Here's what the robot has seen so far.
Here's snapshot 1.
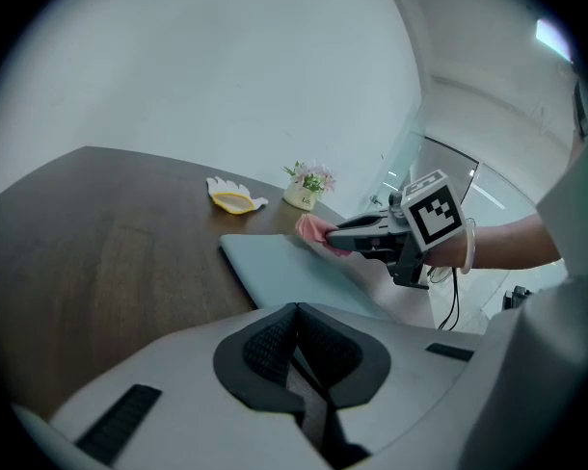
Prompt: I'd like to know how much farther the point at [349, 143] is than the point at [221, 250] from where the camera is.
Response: Behind the point at [221, 250], at a greater camera distance, sits the point at [349, 143], by 69.2 cm.

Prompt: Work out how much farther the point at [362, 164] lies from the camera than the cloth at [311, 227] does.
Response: Along the optical axis, the point at [362, 164] lies beyond the cloth at [311, 227] by 88.1 cm.

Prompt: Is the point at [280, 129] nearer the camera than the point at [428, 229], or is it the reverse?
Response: Of the point at [280, 129] and the point at [428, 229], the shallower in depth is the point at [428, 229].

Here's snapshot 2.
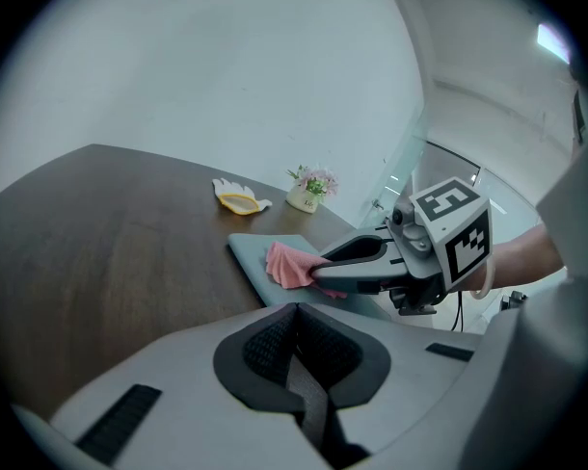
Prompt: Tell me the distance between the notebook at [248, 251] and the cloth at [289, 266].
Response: The 3D distance between the notebook at [248, 251] and the cloth at [289, 266] comes to 5.9 cm.

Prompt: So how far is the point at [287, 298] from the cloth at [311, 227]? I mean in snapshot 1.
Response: The segment joining the point at [287, 298] and the cloth at [311, 227] has a length of 12.5 cm.

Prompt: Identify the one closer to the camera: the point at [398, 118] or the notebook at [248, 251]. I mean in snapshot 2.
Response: Measured from the camera, the closer of the point at [398, 118] and the notebook at [248, 251] is the notebook at [248, 251].

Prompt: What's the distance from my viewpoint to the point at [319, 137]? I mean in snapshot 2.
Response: Measured from the camera, the point at [319, 137] is 69.8 cm away.

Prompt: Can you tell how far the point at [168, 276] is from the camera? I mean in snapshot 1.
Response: The z-distance from the camera to the point at [168, 276] is 11.3 cm.

